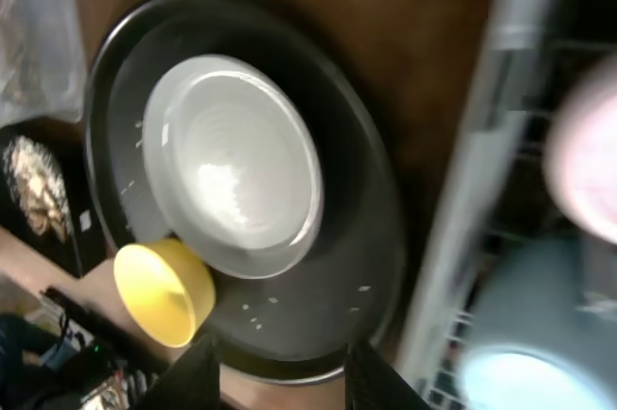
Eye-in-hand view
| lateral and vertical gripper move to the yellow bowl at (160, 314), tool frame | 13.3 cm to the left, 21.8 cm down |
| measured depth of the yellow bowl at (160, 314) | 44.4 cm |
